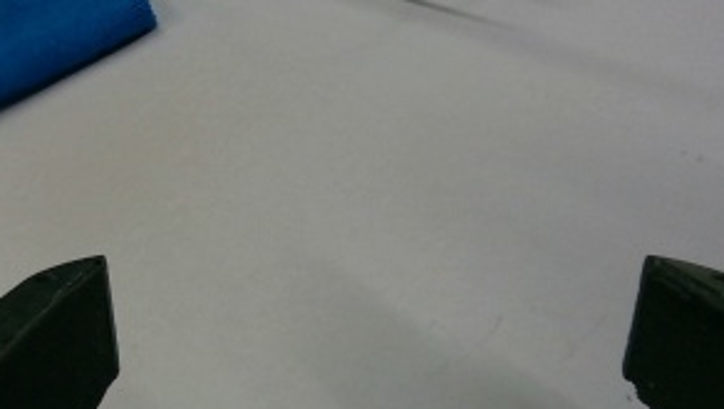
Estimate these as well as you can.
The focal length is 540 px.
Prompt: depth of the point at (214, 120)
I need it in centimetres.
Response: Roughly 22 centimetres

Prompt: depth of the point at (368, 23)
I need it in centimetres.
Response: Roughly 25 centimetres

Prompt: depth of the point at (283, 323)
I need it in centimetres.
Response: Roughly 16 centimetres

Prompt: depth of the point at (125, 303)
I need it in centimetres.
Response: Roughly 17 centimetres

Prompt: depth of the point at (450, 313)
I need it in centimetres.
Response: Roughly 15 centimetres

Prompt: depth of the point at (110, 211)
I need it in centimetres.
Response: Roughly 20 centimetres

